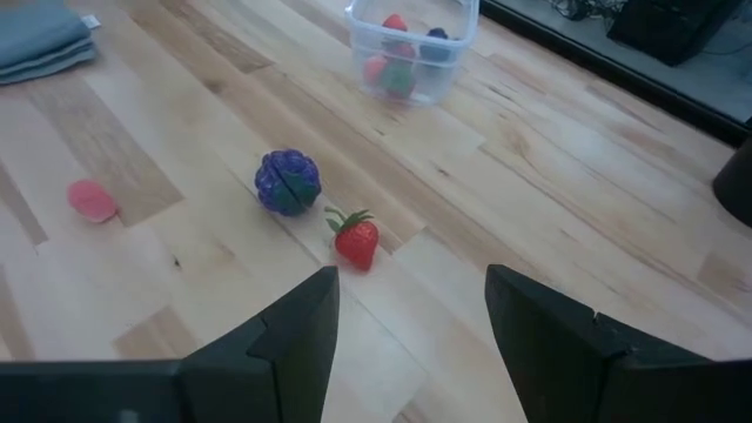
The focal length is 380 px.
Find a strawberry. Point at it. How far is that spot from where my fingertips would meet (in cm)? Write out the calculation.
Where the fingertips would meet: at (414, 278), depth: about 10.9 cm
Strawberry: at (356, 241), depth: about 27.1 cm
Forward = object depth - fingertip depth = 27.1 - 10.9 = 16.2 cm
Right of the fingertips: about -2.5 cm
Down from the fingertips: about 0.1 cm
Straight-line distance = sqrt(forward^2 + right^2 + down^2) = sqrt(16.2^2 + (-2.5)^2 + 0.1^2) = 16.4 cm
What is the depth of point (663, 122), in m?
0.45
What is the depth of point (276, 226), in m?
0.30
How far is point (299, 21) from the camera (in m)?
0.50
